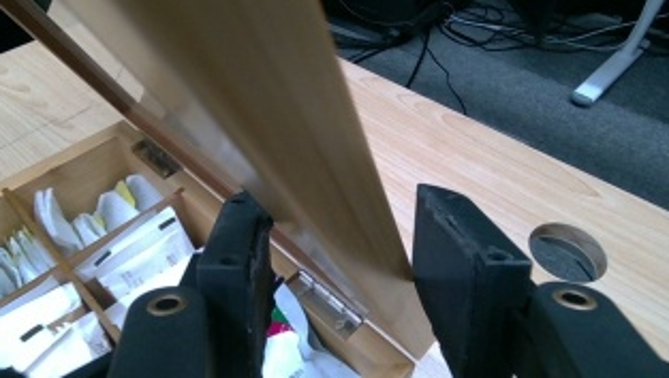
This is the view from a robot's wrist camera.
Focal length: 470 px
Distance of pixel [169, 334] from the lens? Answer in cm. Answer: 6.0
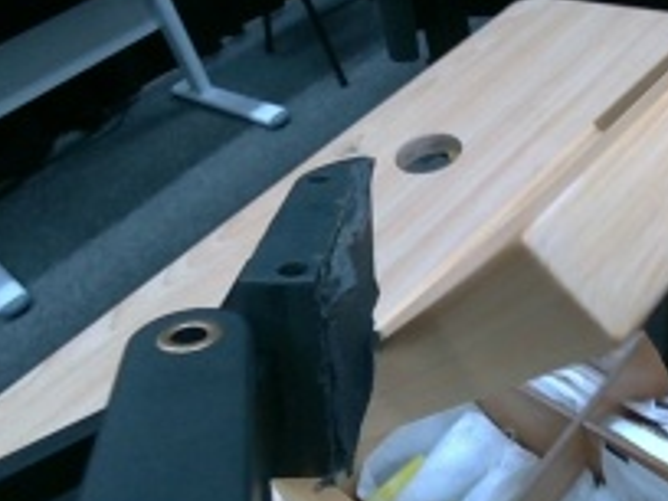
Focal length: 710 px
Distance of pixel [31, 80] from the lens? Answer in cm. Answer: 195.9
